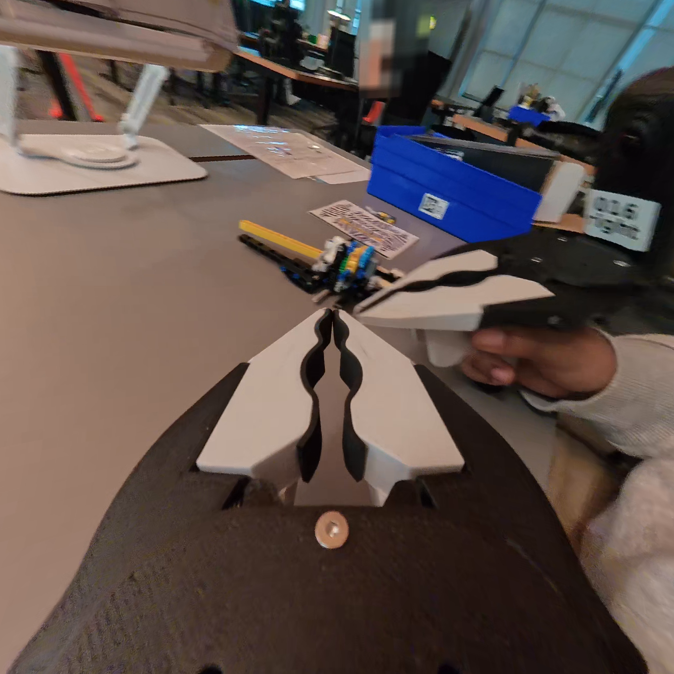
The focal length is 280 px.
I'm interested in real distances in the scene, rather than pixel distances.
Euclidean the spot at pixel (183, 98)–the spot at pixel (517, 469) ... 191 inches
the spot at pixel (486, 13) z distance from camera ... 195 inches
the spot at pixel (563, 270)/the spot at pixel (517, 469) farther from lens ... the spot at pixel (563, 270)
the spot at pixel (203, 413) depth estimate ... 3 inches
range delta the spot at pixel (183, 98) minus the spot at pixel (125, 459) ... 129 inches
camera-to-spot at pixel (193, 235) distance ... 12 inches
